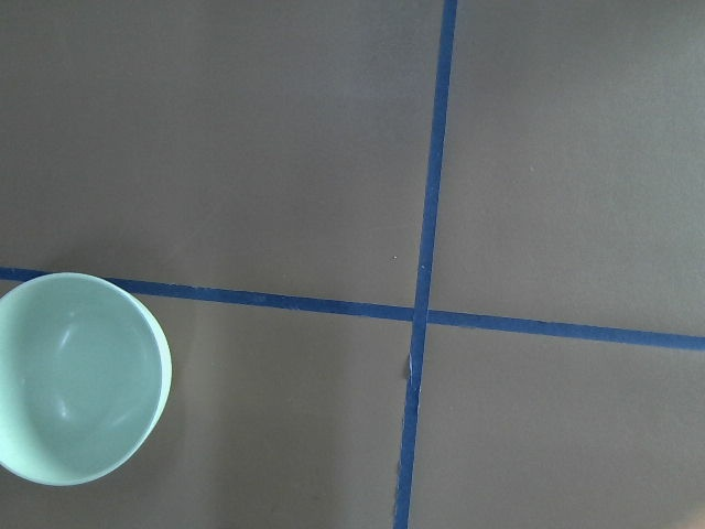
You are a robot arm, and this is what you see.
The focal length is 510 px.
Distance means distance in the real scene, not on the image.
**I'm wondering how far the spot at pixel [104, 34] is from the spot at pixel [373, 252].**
275 mm.

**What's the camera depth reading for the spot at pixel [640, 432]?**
360 mm.

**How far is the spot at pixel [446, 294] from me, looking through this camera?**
373 mm.

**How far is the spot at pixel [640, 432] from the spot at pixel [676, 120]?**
228 mm.

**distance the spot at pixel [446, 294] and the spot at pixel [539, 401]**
100 mm.

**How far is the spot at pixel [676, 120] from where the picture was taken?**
373 mm.

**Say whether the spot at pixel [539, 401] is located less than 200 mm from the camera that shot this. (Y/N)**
N.

